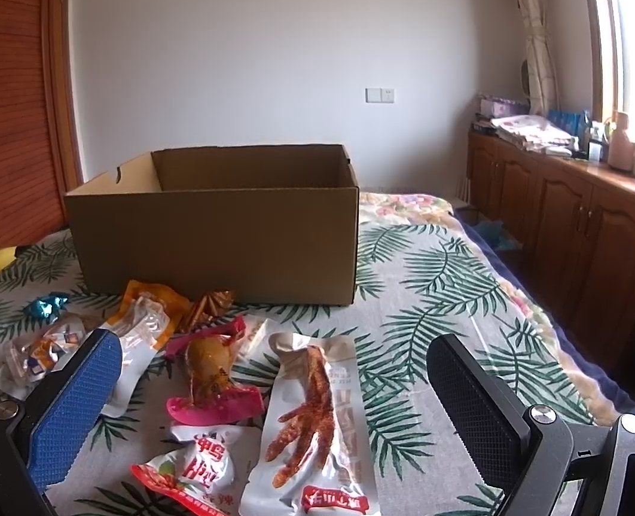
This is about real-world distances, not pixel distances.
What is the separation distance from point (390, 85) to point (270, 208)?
194.9cm

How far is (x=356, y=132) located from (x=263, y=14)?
88.4cm

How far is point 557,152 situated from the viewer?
1.337 meters

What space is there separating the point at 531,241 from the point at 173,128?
2.062 metres

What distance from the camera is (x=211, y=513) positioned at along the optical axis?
0.498ft

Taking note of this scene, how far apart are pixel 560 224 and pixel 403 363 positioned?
4.591 ft

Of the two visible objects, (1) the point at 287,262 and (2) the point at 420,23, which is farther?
(2) the point at 420,23

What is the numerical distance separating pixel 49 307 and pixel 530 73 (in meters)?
2.212

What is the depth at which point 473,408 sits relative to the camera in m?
0.084

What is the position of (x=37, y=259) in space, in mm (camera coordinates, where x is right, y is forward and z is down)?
(-419, 439, 11)

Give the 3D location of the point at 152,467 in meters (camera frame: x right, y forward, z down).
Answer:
(-0.088, 0.169, 0.122)

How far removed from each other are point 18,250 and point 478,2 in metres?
2.540

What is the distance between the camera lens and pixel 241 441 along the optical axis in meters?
0.213

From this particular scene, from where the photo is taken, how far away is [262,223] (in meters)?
0.325

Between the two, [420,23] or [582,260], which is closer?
[582,260]

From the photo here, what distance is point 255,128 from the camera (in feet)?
6.679

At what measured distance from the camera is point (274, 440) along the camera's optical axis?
8.01 inches

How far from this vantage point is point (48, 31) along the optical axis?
88.4cm

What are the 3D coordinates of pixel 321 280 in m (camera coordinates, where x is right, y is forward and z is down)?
(0.004, 0.354, 0.021)

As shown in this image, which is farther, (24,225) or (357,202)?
(24,225)

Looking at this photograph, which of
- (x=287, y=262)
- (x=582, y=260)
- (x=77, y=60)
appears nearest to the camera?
(x=287, y=262)

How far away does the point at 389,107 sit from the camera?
2012mm

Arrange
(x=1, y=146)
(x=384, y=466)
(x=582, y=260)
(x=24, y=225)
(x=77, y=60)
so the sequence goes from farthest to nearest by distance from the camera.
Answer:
(x=77, y=60)
(x=582, y=260)
(x=24, y=225)
(x=1, y=146)
(x=384, y=466)
